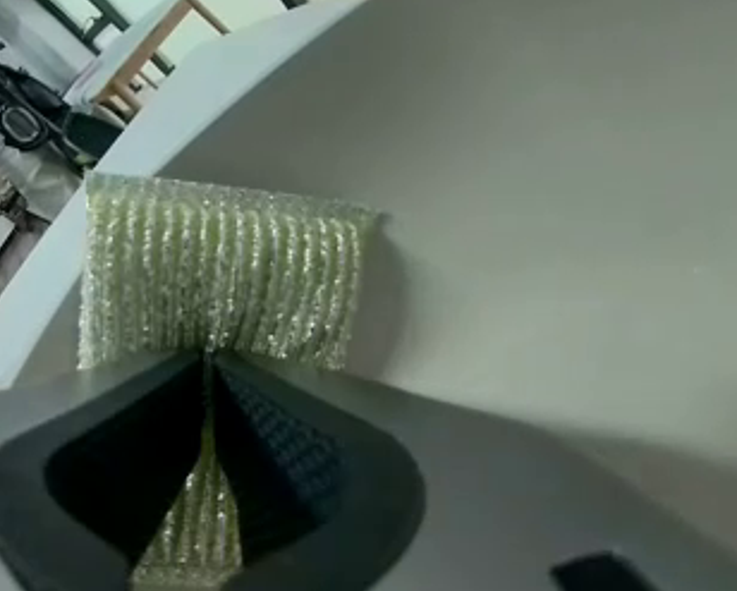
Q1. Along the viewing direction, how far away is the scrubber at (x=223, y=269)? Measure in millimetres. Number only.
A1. 111

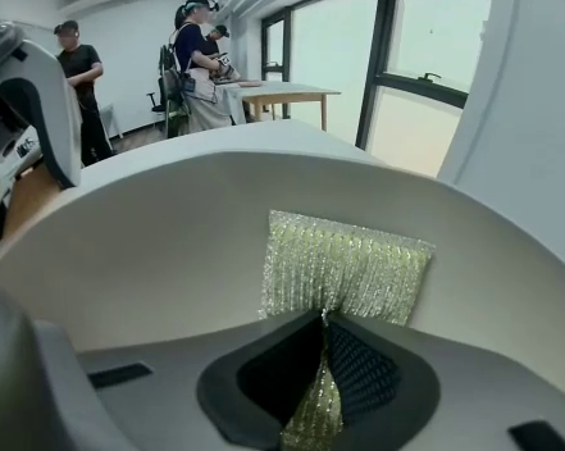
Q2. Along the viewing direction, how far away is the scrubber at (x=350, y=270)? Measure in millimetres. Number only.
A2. 115

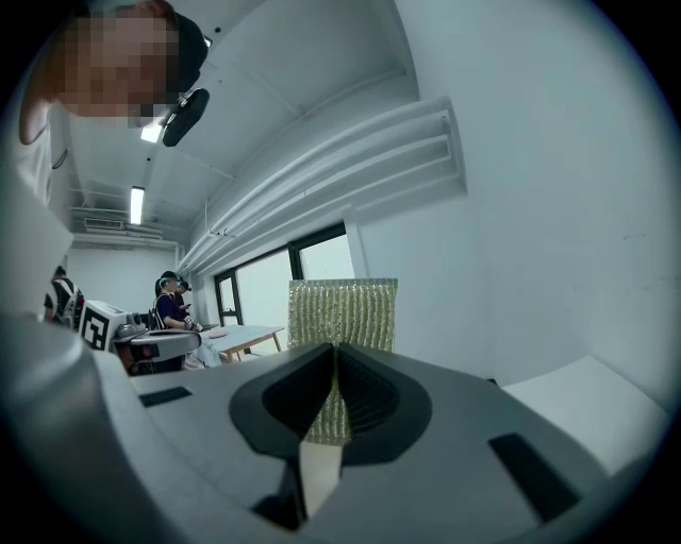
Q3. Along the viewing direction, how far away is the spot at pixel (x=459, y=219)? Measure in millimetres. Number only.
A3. 999

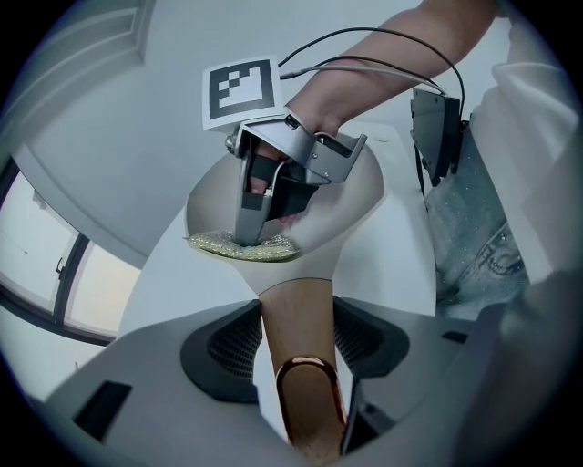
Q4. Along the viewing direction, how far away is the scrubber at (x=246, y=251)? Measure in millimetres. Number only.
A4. 150

